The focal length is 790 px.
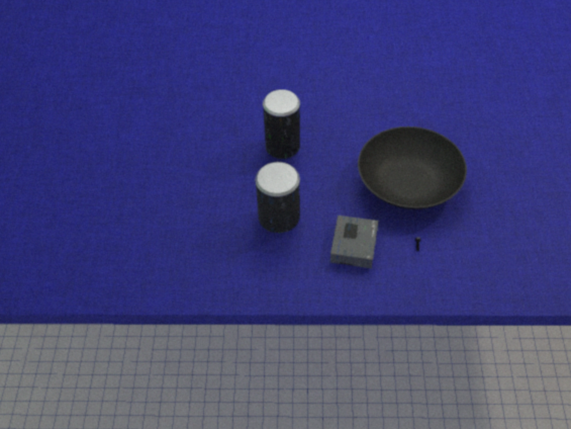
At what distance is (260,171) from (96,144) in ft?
1.257

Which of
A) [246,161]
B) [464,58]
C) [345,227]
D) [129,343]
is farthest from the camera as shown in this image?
[129,343]

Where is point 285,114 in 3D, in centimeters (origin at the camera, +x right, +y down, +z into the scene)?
(0.0, -17.5, 139.6)

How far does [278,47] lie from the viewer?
168.8cm

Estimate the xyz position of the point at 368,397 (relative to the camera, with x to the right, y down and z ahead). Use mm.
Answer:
(223, 490, 2143)

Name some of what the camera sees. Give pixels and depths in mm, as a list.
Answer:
- bowl (411,167): 1466 mm
- box (354,242): 1337 mm
- can (278,197): 1303 mm

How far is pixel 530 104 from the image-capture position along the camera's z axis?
5.135 ft

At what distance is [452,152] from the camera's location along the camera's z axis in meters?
1.444

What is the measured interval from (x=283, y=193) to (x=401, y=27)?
613 mm

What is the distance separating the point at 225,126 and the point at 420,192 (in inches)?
15.77

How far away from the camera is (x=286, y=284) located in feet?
4.331

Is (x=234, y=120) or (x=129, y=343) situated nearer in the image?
(x=234, y=120)

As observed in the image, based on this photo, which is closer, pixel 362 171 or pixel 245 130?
pixel 362 171

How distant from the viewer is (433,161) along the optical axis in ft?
4.808

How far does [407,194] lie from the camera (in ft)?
4.682

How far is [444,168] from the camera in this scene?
1450mm

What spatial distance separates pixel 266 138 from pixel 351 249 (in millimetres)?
283

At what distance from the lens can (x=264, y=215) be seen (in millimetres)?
1354
